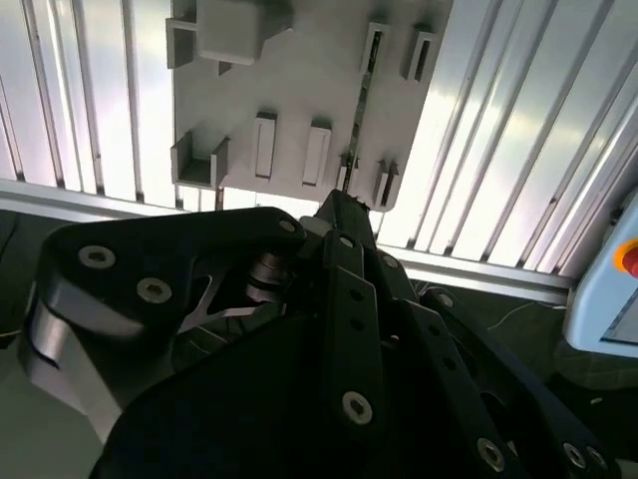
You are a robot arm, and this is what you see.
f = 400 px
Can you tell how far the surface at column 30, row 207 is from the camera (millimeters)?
roughly 404 mm

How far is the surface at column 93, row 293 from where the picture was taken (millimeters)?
roughly 66 mm

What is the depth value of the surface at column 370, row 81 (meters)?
roughly 0.31 m

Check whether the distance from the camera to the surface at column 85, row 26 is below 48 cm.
yep

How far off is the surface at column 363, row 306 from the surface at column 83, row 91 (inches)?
roughly 14 in

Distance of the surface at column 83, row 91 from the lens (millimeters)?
roughly 342 mm

